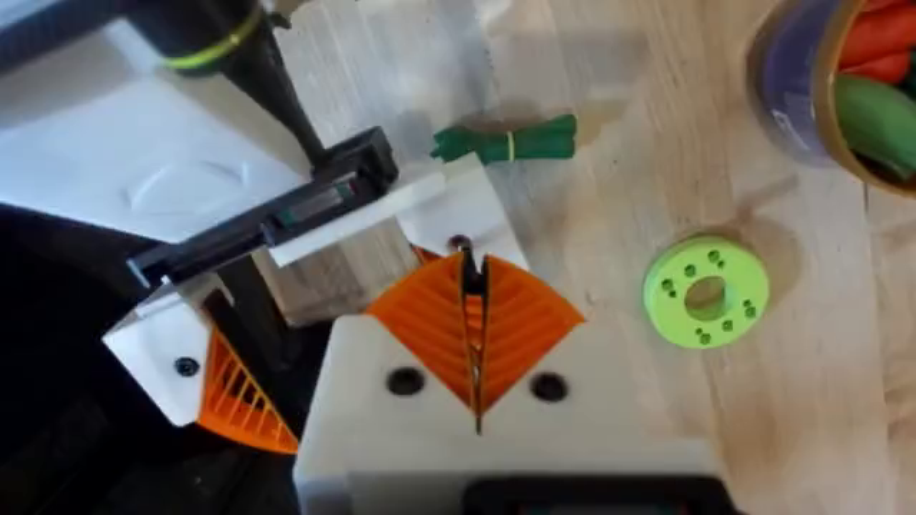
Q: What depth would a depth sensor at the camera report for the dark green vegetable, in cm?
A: 34.9 centimeters
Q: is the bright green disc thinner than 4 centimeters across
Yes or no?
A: no
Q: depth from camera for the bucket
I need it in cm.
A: 28.9 centimeters
